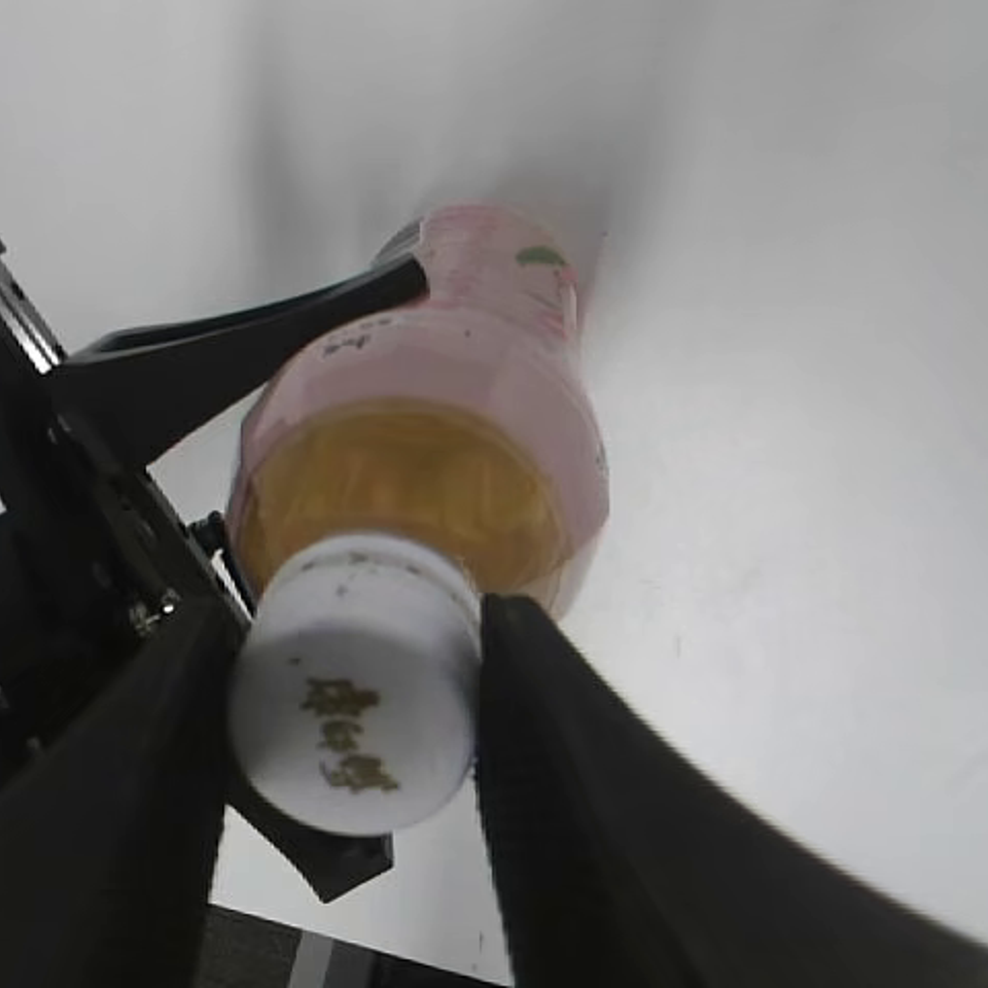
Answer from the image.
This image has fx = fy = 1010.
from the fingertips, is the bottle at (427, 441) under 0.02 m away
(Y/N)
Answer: N
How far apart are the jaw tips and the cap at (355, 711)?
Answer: around 1.1 cm
